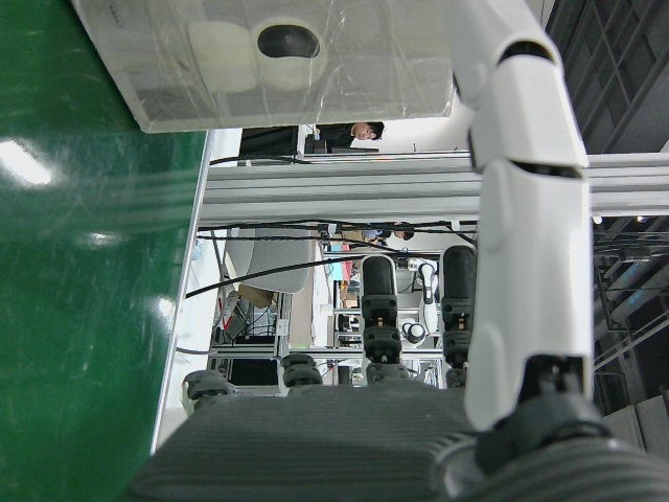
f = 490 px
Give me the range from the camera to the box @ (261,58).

Close to 230 mm.

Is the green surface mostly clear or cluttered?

mostly clear

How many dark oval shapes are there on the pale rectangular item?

There is one dark oval shape.

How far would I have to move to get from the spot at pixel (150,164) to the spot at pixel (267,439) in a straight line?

227 mm

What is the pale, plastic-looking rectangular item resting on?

the green tabletop

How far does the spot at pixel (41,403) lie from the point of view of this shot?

Around 182 mm.

